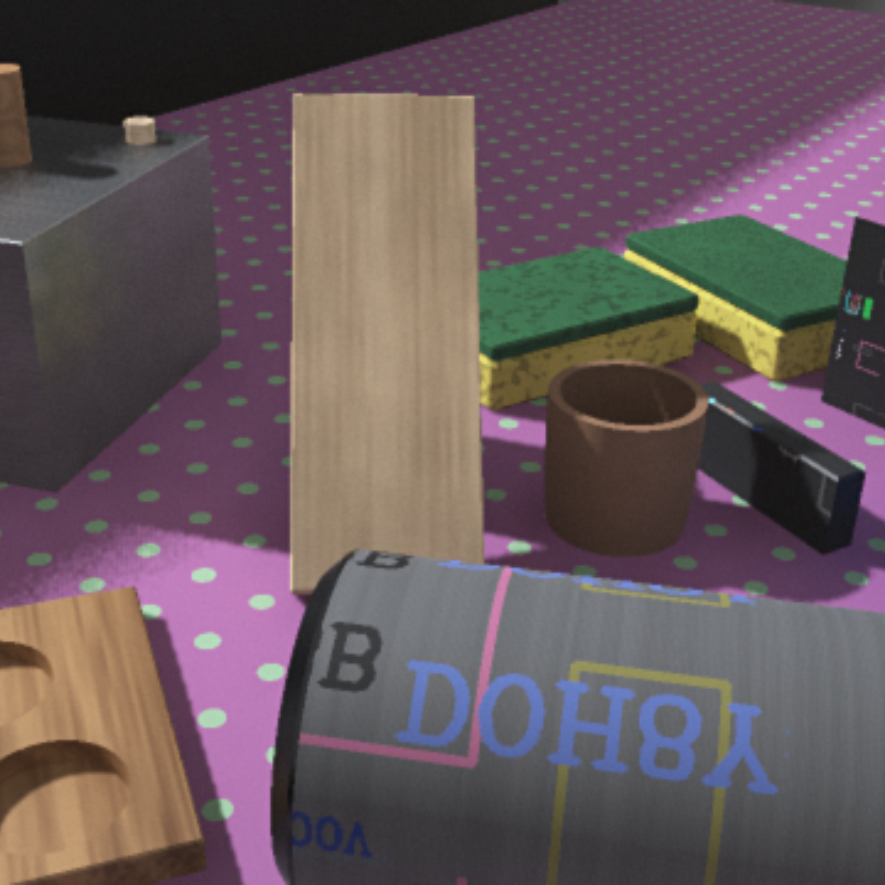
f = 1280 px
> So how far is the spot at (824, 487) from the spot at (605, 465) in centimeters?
6 centimeters
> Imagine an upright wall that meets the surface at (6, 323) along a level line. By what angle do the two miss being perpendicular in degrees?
90°
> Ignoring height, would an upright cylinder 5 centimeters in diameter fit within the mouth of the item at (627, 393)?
Nope
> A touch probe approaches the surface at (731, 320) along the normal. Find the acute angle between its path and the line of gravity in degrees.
88°
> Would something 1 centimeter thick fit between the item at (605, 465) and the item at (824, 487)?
Yep
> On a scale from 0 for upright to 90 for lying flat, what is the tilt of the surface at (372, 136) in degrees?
39°
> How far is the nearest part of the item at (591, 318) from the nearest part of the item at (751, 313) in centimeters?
1 centimeter
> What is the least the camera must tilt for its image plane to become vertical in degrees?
29°
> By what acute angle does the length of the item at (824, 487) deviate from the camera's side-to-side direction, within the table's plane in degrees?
61°
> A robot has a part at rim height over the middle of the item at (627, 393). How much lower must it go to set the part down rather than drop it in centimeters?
3 centimeters
